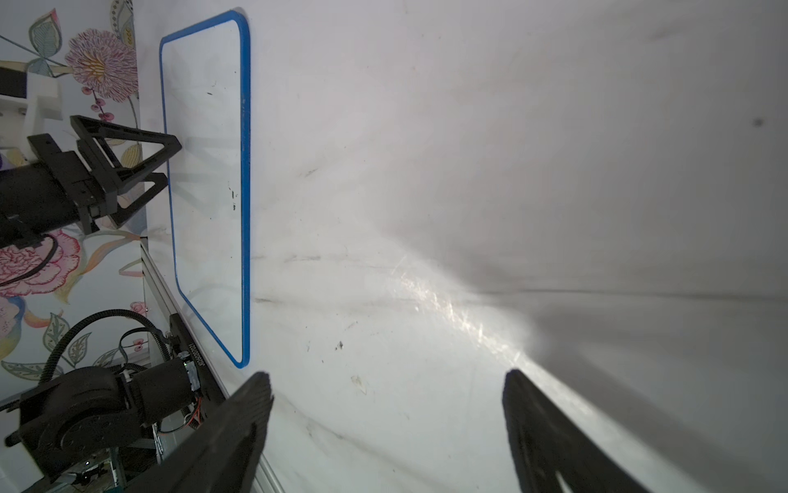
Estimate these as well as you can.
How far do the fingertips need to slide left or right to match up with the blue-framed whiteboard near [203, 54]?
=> For the blue-framed whiteboard near [203, 54]: 17.1 cm to the left.
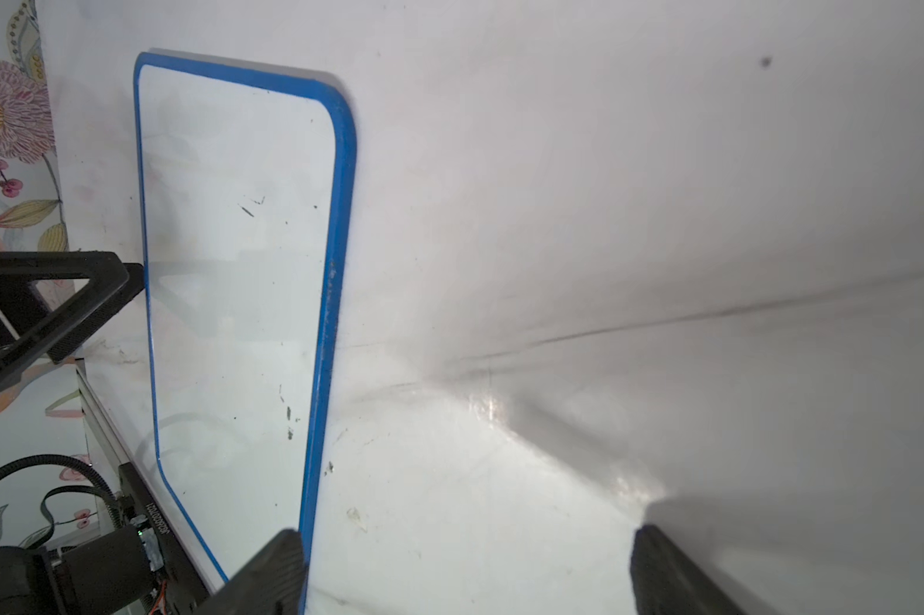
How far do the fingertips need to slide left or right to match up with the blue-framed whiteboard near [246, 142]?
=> For the blue-framed whiteboard near [246, 142]: 10.1 cm to the left.
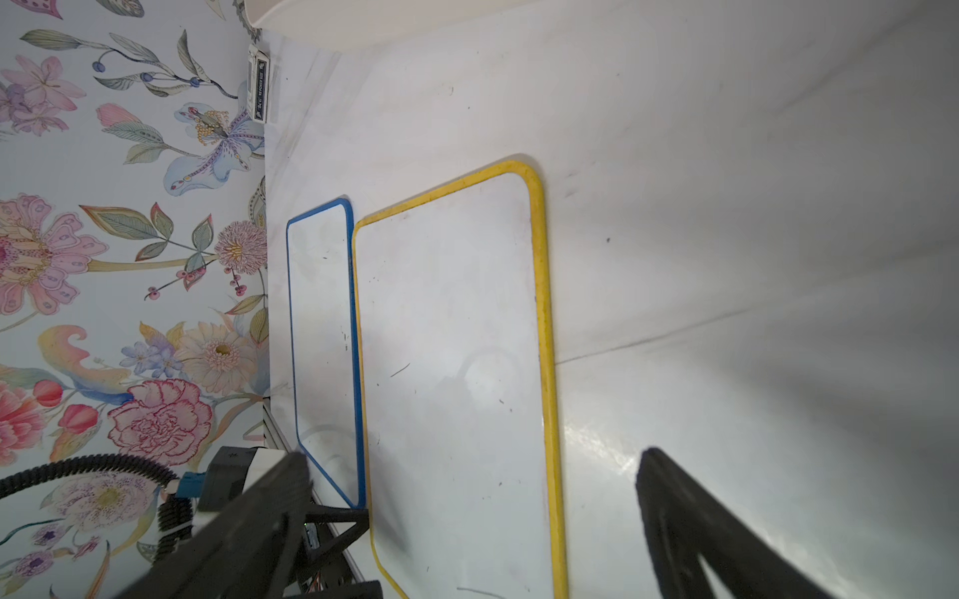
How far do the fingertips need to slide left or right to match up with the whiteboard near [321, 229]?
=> For the whiteboard near [321, 229]: 17.6 cm to the left.
